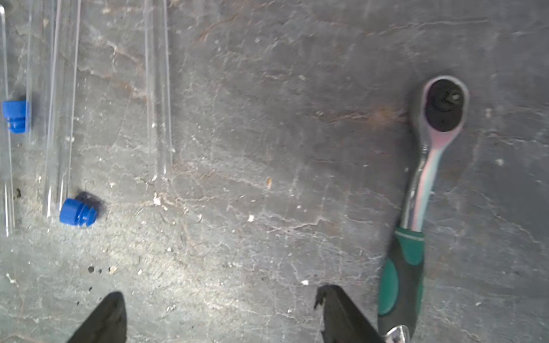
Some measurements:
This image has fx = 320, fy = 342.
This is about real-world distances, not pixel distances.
The distance of the spot at pixel 56,265 from the spot at pixel 305,331 is about 18 centimeters.
The spot at pixel 364,158 appears at a camera distance of 22 centimeters.
Looking through the camera, the spot at pixel 91,254 is about 21 centimeters away.
From where the picture was taken, the spot at pixel 56,265 is about 21 centimeters away.
The z-distance from the camera to the spot at pixel 255,99 is 21 centimeters.
From the lens, the spot at pixel 305,331 is about 23 centimeters away.
